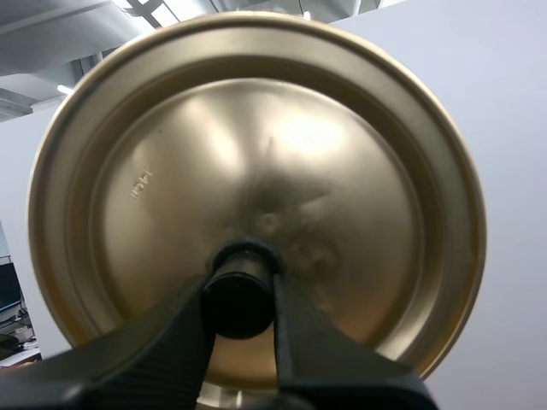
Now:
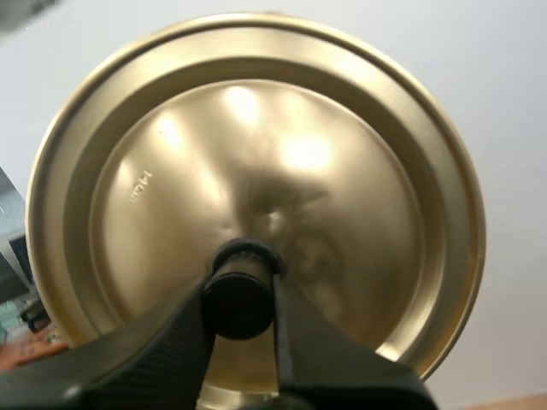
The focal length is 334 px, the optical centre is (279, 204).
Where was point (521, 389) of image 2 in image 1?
out of view
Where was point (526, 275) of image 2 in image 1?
out of view
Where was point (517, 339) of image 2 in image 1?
out of view
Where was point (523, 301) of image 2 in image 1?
out of view
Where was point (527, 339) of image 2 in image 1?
out of view
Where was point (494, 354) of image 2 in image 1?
out of view
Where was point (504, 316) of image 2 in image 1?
out of view
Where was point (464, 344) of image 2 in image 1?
out of view
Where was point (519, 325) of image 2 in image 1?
out of view
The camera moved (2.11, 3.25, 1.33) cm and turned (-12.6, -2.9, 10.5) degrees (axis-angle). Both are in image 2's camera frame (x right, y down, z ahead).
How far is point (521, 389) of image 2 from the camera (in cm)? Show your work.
Same point in image 1: out of view, so can't triangulate
Estimated depth ≈ 50.3 cm
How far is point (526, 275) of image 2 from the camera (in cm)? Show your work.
Same point in image 1: out of view, so can't triangulate
Estimated depth ≈ 44.6 cm
